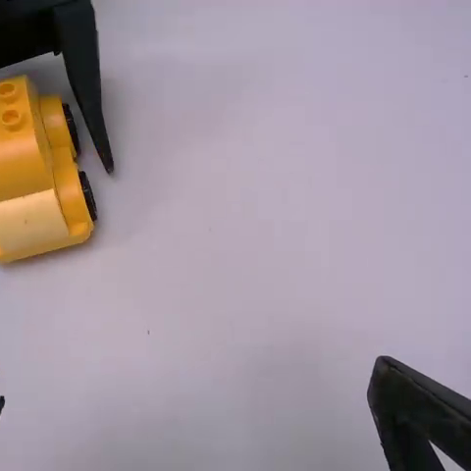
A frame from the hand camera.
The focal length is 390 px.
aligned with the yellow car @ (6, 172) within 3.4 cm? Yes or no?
no
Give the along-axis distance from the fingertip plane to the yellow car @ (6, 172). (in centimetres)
roughly 8.8 cm
